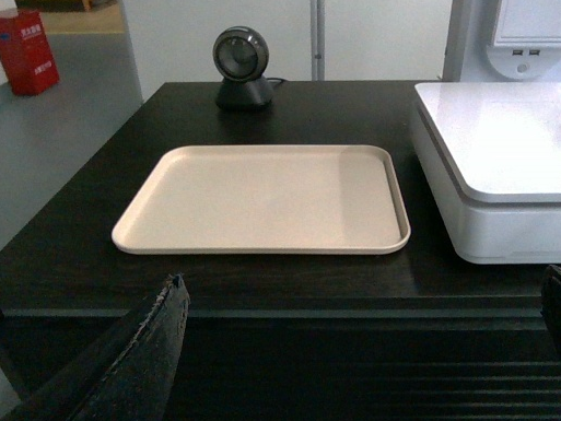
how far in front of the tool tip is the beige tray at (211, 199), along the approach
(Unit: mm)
Something like 356 millimetres.
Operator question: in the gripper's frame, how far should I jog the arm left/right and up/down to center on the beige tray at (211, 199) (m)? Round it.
Move the gripper 0.13 metres left and 0.21 metres down.
